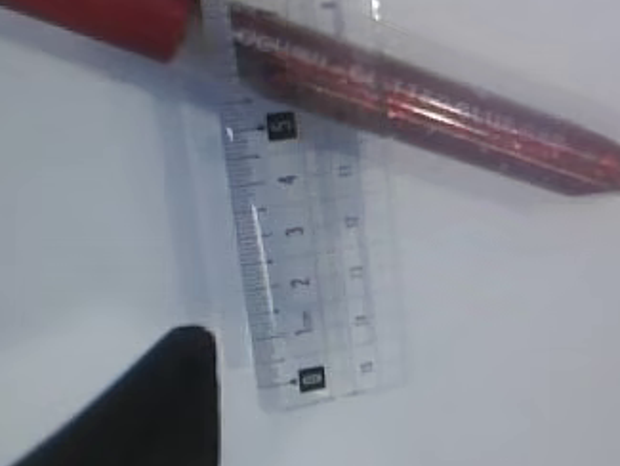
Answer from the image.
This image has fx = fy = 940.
side shift to align with the ruler at <285, 195> (inches)	left 1.0
forward reach from the jaw tips to the ruler at <285, 195> (inches)	2.4
